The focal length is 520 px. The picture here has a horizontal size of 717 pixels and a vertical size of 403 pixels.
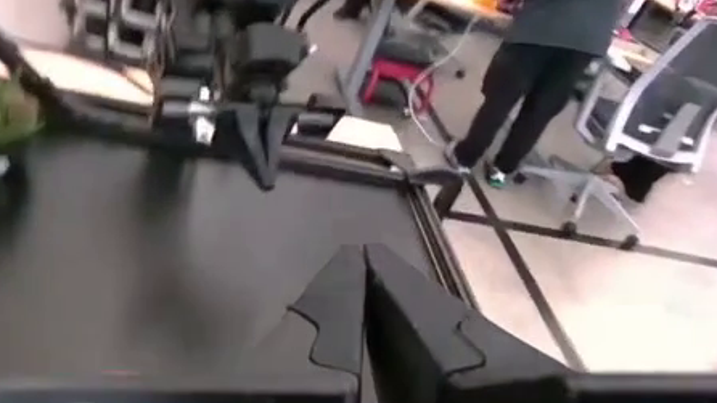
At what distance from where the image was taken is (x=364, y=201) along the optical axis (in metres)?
0.743

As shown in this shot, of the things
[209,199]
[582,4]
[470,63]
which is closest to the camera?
[209,199]

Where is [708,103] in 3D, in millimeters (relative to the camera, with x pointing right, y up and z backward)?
(1565, 445, -2462)

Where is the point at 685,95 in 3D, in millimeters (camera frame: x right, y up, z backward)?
(1464, 481, -2452)

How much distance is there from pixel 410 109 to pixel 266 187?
2.699m

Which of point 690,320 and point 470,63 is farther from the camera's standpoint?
point 470,63

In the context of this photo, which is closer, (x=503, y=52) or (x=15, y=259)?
(x=15, y=259)

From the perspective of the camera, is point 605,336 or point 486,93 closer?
point 605,336

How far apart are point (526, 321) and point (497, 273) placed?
0.237 m

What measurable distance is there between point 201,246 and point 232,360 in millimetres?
143

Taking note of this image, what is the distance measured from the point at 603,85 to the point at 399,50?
1061mm

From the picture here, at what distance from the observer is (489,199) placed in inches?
105.08

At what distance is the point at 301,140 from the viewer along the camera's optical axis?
0.776 m

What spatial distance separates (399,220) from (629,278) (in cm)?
220.9

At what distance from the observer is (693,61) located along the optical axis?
236.2cm

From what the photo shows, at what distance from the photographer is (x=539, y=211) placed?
2763 millimetres

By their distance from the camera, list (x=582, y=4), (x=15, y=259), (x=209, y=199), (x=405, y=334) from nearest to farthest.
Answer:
(x=405, y=334) < (x=15, y=259) < (x=209, y=199) < (x=582, y=4)

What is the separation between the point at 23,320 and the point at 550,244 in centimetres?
243.1

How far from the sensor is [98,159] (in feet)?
1.993

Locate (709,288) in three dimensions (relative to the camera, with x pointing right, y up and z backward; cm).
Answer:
(173.9, -42.8, -277.1)

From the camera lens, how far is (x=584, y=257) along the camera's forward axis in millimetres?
2569

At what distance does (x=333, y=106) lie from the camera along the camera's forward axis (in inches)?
19.94

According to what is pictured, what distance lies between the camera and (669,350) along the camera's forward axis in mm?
2239
